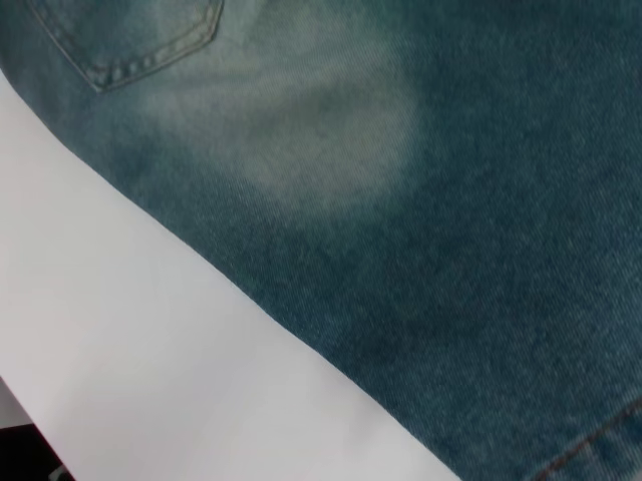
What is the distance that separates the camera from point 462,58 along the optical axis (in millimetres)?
221

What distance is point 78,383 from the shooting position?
0.978 ft

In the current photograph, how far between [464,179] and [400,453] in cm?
10.1

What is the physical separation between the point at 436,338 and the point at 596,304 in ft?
0.175

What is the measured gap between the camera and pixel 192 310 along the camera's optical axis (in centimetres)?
27.0

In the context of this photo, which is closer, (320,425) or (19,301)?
(320,425)

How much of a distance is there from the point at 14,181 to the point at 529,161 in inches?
10.91

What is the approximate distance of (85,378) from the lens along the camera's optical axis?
11.66 inches

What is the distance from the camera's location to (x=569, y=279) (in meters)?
0.199

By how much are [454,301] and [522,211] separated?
0.126 feet

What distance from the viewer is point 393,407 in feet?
0.725

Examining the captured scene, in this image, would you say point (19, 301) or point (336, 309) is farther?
point (19, 301)

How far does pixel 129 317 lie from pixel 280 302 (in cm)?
8.4

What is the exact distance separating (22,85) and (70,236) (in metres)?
0.097

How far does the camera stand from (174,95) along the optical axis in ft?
0.932

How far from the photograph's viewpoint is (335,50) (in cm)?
24.6

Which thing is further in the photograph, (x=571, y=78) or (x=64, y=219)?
(x=64, y=219)

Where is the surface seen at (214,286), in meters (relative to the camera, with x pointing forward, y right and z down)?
(0.266, -0.050, 0.019)

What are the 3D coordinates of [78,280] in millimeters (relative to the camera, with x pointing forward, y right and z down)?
(305, -124, 19)

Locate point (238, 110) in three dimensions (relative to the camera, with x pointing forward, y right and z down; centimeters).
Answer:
(26.6, -3.9, -5.8)

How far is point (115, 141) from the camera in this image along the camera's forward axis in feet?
0.980
